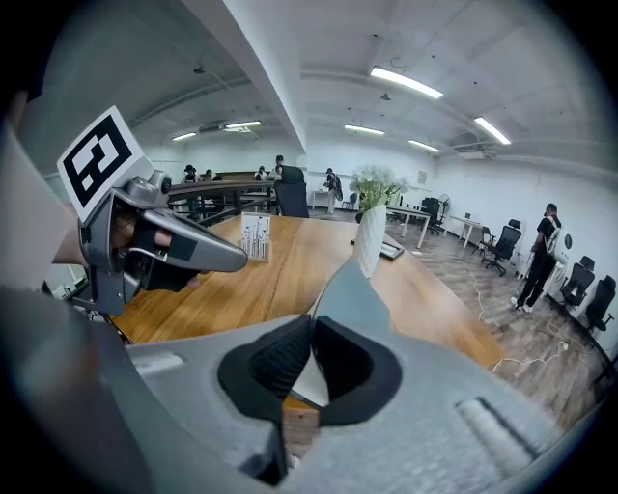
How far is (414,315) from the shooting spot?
0.269 metres

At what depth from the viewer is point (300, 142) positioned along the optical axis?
358.3 centimetres

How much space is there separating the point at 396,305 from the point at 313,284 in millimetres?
209

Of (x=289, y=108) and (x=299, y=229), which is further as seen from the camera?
(x=289, y=108)

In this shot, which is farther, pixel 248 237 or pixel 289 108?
pixel 289 108

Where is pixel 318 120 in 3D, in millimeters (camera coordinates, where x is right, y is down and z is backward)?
(182, -4161, -4078)

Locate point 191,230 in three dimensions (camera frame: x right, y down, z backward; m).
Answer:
(-0.105, -0.011, -0.106)

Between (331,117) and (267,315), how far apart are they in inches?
220.71

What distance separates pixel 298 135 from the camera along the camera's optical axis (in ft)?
10.440

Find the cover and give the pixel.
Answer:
[351,285]

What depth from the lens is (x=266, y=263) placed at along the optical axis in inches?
16.93

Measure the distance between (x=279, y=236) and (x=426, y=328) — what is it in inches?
23.92

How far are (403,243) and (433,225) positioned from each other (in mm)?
2612

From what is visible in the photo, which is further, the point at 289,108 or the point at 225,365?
the point at 289,108

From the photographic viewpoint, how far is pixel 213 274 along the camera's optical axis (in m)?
0.347

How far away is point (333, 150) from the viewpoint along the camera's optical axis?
4737mm

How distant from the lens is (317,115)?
383.3 centimetres

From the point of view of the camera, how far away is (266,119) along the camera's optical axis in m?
3.855
